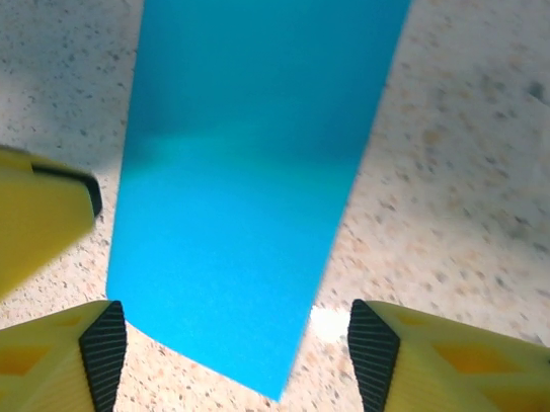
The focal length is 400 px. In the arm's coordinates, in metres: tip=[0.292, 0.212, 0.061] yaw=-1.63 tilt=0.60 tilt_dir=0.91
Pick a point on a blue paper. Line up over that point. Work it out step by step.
Blue paper: pixel (271, 22)
Spot straight below the gripper: (312, 253)
Error right in the image ≈ -0.014 m
Error up in the image ≈ 0.079 m
Image right, in the arm's axes = (cos(yaw), sin(yaw)) = (cos(-1.63), sin(-1.63)) = (-0.059, -0.998)
Image up, in the arm's axes = (-sin(yaw), cos(yaw)) = (0.998, -0.059)
Move = error right * image right + error up * image up = -0.014 * (-0.059, -0.998) + 0.079 * (0.998, -0.059) = (0.080, 0.009) m
Target = tip + move = (0.292, 0.212) + (0.080, 0.009) = (0.372, 0.221) m
Distance to move = sqrt(0.080^2 + 0.009^2) = 0.081 m
Lined up before the move (within 0.02 m)? 0.081 >= 0.02, so no
